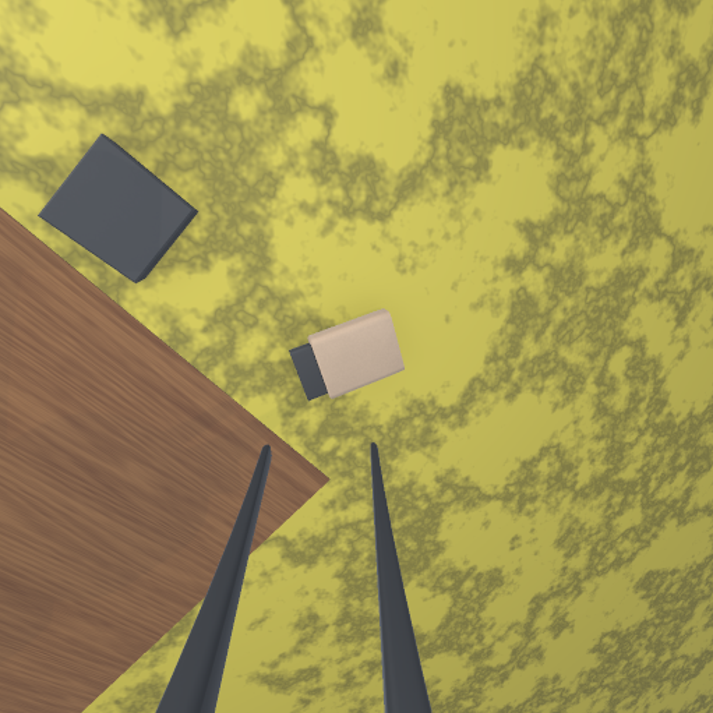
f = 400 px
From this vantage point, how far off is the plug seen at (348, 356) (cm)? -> 17.8
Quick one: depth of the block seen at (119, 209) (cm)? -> 13.4
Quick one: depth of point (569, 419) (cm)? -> 24.1
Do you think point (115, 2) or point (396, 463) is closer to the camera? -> point (115, 2)
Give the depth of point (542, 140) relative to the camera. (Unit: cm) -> 18.4
